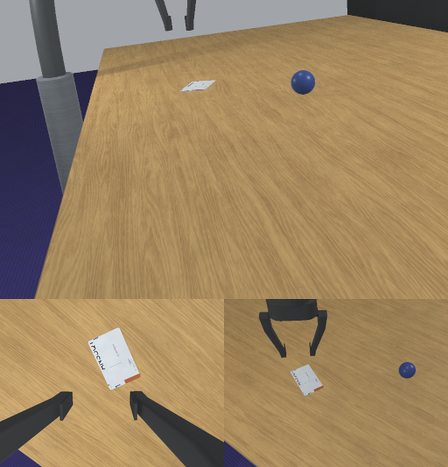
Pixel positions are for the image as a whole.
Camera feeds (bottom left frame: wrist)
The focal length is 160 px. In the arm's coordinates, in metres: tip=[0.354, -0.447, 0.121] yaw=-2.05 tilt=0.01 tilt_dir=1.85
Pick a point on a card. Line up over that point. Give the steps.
Card: at (114, 358)
Going straight down, the gripper lands at: (107, 372)
Error right in the picture ≈ 0.012 m
Error up in the picture ≈ 0.023 m
Picture right, in the arm's axes = (cos(yaw), sin(yaw)) = (cos(-2.05), sin(-2.05)) = (-0.461, -0.887)
Picture up, in the arm's axes = (-sin(yaw), cos(yaw)) = (0.887, -0.461)
Move = error right × picture right + error up × picture up = 0.012 × (-0.461, -0.887) + 0.023 × (0.887, -0.461) = (0.015, -0.021) m
New position = tip + move = (0.354, -0.447) + (0.015, -0.021) = (0.369, -0.468) m
Length of the move = √(0.015² + (-0.021)²) = 0.026 m
Lined up to begin with (within 0.02 m)? 0.026 ≥ 0.02, so no
